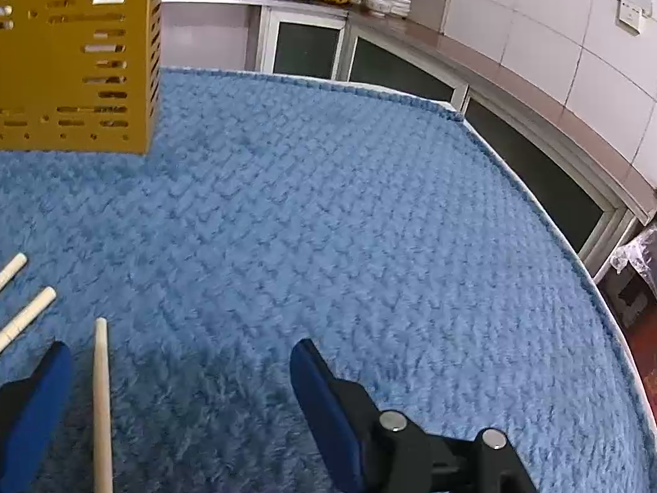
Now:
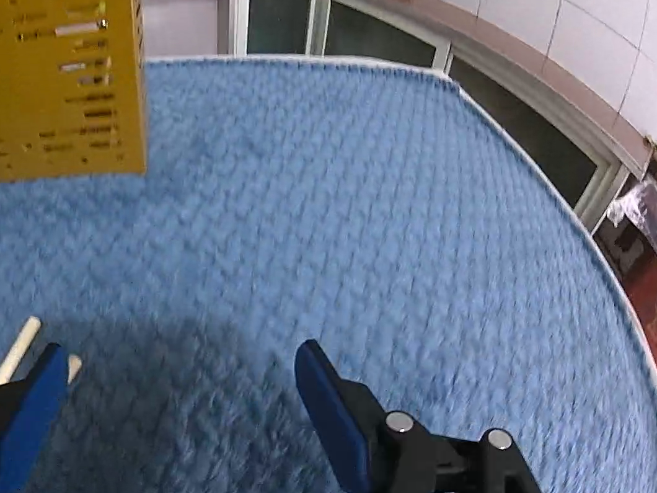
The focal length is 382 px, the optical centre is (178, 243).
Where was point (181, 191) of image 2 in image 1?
[175, 172]
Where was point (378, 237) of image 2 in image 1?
[354, 229]
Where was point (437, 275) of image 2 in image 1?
[410, 268]
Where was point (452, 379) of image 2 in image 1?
[415, 361]
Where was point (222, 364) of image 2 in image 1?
[185, 311]
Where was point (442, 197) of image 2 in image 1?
[426, 205]
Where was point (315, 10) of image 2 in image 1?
[342, 45]
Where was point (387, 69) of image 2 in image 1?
[393, 95]
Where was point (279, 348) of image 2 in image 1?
[241, 307]
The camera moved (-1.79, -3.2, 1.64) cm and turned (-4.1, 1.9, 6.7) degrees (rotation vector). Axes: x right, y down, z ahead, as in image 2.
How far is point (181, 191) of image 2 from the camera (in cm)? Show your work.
Same point in image 1: (175, 172)
Lens distortion: small
Corrected for the turn = (175, 172) rotated by (4.1, -1.9, -6.7) degrees = (152, 145)
Disparity in y = 145 - 191 = -46 px
Pixels from centre = 145 - 243 = -98 px
Depth = (focal length * move down - pixels from centre * move ahead) / disparity = (382 * (-3.2) - (-98) * 1.64) / (-46) = (-1222.4 - (-160.72)) / (-46) = -1061.68 / (-46) = 23.1 cm
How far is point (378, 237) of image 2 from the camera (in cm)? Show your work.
Same point in image 1: (354, 229)
Lens distortion: too large to triangulate
Estimated depth ≈ 19.6 cm
